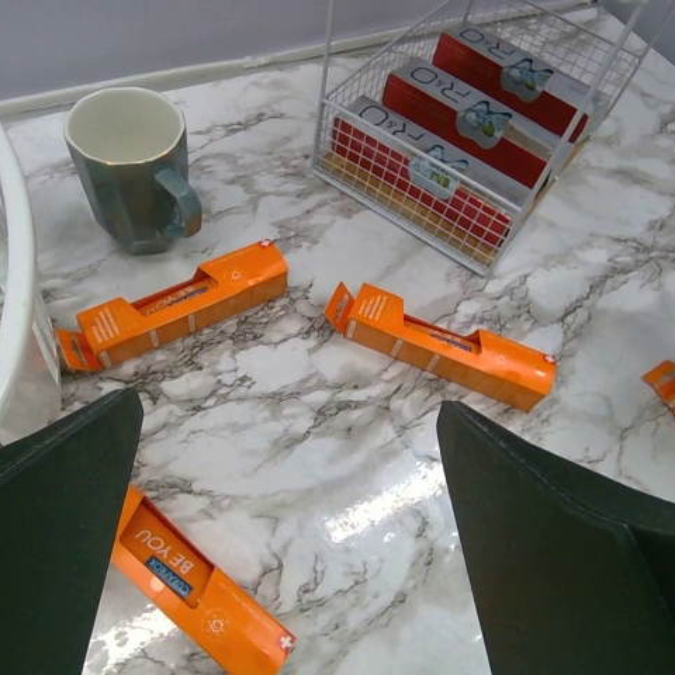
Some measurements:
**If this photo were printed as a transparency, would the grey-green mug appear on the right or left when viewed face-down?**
Right.

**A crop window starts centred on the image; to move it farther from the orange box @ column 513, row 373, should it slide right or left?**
Left.

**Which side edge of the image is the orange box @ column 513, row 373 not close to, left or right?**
Left.

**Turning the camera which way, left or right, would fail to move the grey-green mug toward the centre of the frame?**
Right.

